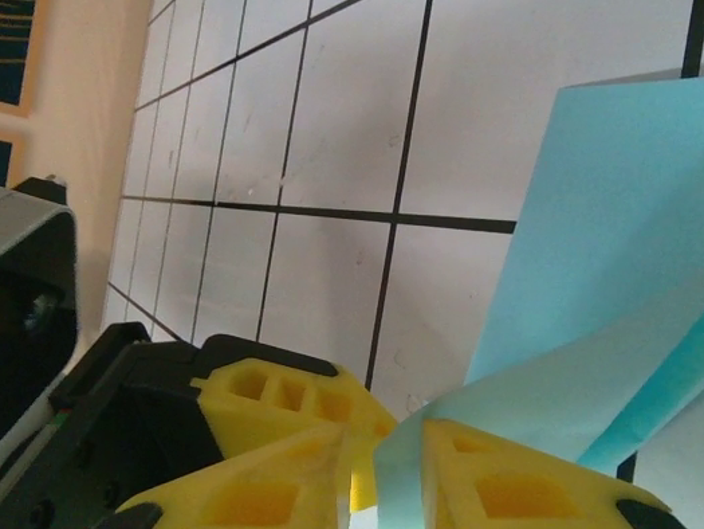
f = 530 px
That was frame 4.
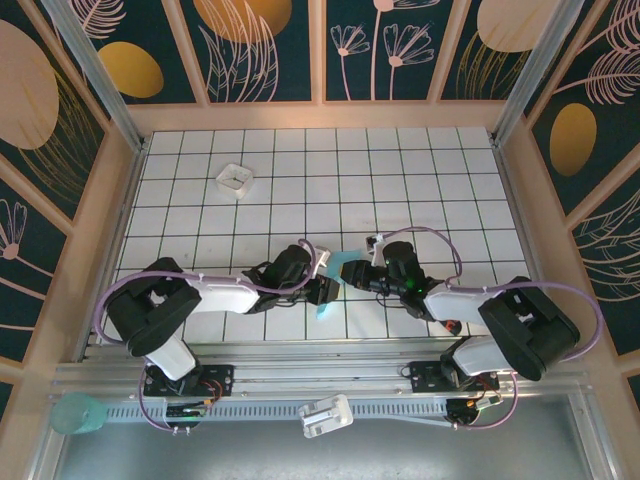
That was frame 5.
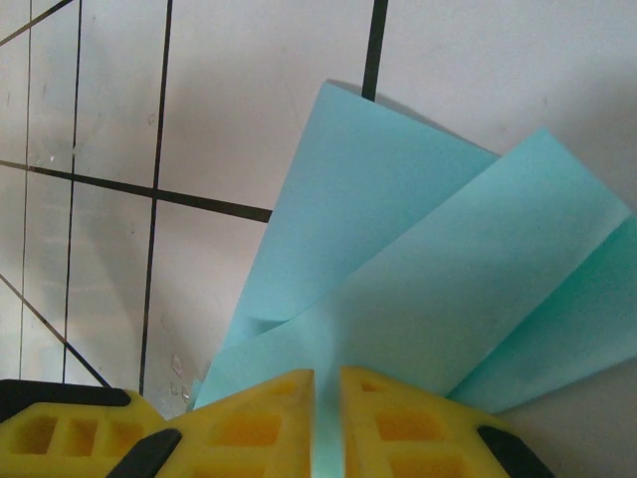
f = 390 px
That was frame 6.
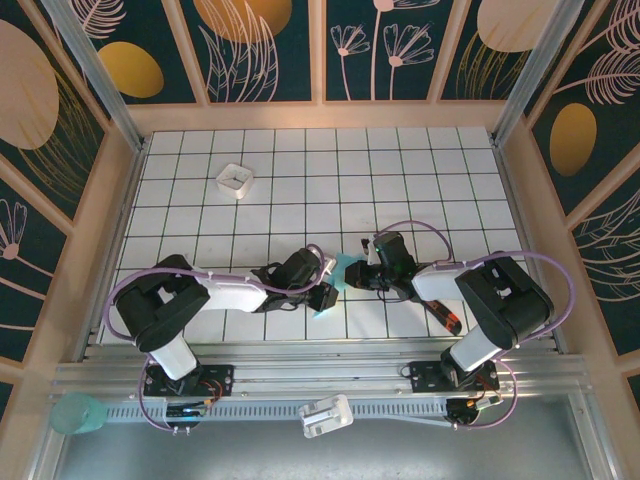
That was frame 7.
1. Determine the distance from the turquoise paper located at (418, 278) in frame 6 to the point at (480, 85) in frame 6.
4.0 cm.
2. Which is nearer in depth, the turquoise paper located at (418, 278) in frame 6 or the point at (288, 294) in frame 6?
The turquoise paper located at (418, 278) in frame 6.
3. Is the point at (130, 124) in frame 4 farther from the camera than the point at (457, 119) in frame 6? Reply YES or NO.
YES.
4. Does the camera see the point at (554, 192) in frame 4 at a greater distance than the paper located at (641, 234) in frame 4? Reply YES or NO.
YES.
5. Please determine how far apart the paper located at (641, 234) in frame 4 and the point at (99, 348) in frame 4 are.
15.1 cm.
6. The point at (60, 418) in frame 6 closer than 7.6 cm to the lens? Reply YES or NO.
NO.
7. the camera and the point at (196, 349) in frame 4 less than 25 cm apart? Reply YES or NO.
YES.
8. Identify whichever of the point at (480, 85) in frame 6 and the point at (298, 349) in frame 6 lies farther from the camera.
The point at (298, 349) in frame 6.
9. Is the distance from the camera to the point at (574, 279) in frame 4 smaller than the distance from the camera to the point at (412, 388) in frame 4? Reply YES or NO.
YES.
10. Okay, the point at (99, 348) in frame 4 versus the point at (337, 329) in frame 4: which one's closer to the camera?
The point at (99, 348) in frame 4.
